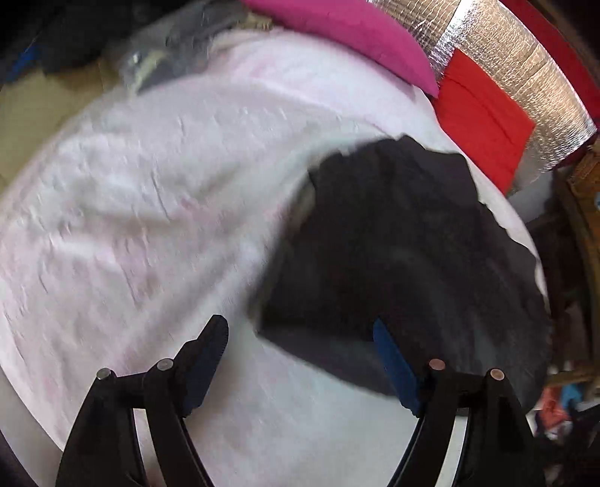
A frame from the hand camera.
Tell me the distance between the camera and point [267, 177]. [millimeters] -> 219 mm
What's the range from the camera to point [252, 107] (millimeters)? -> 254 mm
Please identify which of point [407, 366] and point [276, 337] is nearest the camera. -> point [407, 366]
Along the viewing direction, how far away is point [267, 232] (millimeters)? -> 194 mm
What distance separates point [267, 177] from point [263, 226] (millimeters)? -> 58 mm
